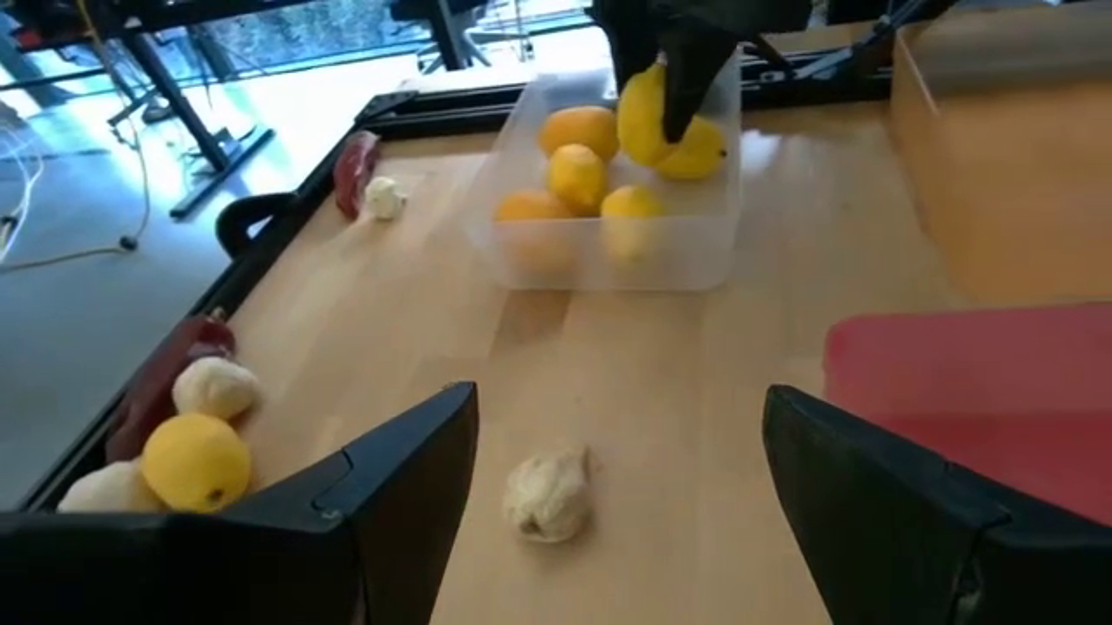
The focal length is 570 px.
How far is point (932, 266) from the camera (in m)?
0.352
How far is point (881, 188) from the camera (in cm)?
41.4
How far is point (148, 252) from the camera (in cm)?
237.2
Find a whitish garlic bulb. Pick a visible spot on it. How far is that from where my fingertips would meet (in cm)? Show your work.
Where the fingertips would meet: pixel (613, 416), depth ≈ 11.0 cm
Whitish garlic bulb: pixel (548, 492), depth ≈ 25.8 cm
Ahead = object depth - fingertip depth = 25.8 - 11.0 = 14.8 cm
Right of the fingertips ≈ -1.6 cm
Down from the fingertips ≈ 6.1 cm
Distance = √(ahead² + right² + down²) = √(14.8² + (-1.6)² + 6.1²) = 16.1 cm
